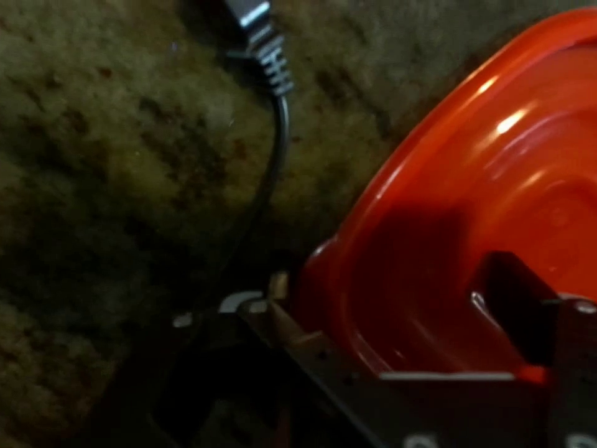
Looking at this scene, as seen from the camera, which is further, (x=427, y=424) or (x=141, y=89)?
(x=141, y=89)

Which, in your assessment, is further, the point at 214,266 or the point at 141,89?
the point at 214,266

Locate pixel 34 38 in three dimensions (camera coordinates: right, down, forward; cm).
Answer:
(-7.4, -5.2, 12.9)

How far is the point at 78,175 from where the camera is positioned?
143 millimetres

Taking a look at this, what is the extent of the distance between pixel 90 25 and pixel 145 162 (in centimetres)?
4.1

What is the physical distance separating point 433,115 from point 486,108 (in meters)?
0.02

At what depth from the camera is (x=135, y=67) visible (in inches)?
5.30

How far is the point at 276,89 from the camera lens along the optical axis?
5.56 inches

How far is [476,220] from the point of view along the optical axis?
0.503ft

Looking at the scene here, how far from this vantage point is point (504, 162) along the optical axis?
0.489 ft

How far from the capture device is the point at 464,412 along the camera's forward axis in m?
0.09

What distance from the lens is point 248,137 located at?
0.479ft

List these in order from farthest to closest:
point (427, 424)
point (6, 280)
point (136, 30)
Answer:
point (6, 280) > point (136, 30) > point (427, 424)

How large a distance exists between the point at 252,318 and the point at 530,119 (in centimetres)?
10.8

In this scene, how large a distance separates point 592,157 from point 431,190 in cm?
5.7

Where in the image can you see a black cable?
(280, 124)

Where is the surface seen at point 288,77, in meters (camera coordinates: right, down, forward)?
(-0.003, -0.045, 0.141)

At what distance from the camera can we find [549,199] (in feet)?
0.51
